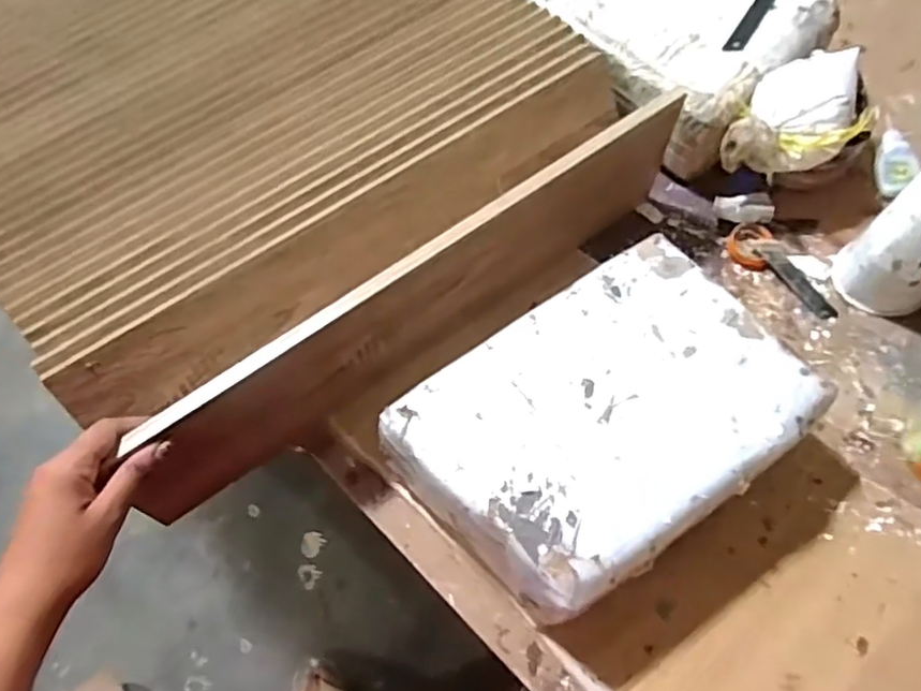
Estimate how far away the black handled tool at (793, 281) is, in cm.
63.2
